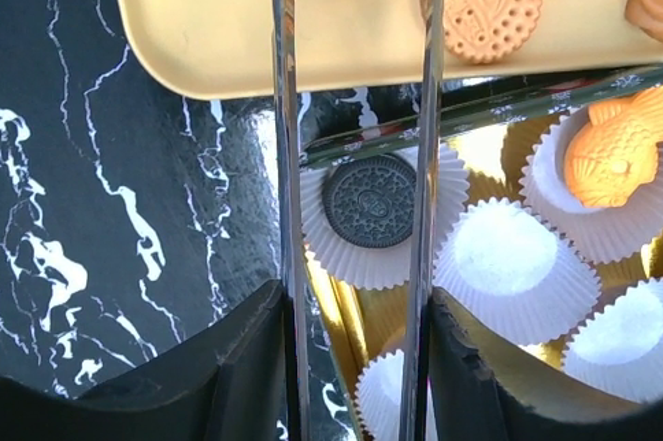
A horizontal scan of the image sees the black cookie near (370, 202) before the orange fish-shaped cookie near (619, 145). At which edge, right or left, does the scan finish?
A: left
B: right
B
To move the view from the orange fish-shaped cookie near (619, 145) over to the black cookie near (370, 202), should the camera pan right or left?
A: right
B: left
B
